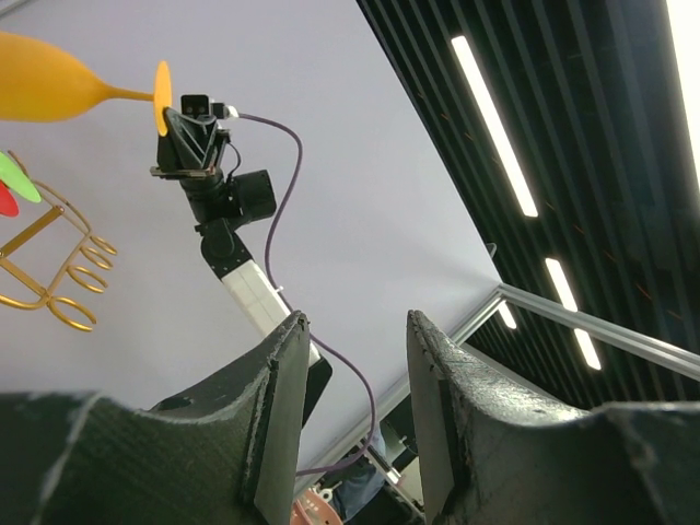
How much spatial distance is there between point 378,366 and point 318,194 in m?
0.443

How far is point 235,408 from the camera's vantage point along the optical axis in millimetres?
67

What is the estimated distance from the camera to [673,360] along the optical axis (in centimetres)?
74.6

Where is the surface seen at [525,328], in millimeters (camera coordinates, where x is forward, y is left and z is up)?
(4257, -1699, -654)

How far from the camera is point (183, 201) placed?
30.00 inches

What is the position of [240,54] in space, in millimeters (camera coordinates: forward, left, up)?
(749, 204, 370)

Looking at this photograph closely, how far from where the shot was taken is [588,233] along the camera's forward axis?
2.507 m

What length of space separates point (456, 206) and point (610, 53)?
1.327 m

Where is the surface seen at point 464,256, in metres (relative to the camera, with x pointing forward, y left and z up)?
(1.065, -0.271, 0.017)

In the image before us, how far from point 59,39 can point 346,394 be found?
0.861 meters

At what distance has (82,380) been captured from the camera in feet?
2.485

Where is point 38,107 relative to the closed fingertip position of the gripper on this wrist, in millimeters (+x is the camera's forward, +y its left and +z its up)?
(261, 308, 170)

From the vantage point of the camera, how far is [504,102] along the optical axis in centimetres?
244.1

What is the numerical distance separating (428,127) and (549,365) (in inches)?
109.25

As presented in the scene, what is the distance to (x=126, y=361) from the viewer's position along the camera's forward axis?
30.83 inches

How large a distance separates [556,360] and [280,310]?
13.700 feet

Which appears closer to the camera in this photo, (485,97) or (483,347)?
(485,97)

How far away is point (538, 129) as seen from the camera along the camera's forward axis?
235.5 centimetres

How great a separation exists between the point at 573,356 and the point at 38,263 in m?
4.080

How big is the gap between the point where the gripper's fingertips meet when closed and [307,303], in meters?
0.775

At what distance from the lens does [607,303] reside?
2844 mm

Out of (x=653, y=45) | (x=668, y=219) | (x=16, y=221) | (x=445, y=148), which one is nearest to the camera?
(x=16, y=221)

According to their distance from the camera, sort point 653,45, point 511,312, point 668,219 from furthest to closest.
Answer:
point 511,312 > point 668,219 > point 653,45

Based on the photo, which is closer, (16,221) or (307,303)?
(16,221)

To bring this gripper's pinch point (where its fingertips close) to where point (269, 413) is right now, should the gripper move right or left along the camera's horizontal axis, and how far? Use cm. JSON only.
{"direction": "left", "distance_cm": 1.7}

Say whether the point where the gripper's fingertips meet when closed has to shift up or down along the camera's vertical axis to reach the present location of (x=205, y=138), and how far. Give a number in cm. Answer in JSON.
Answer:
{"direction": "up", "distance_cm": 17.8}

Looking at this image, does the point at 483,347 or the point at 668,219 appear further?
the point at 483,347
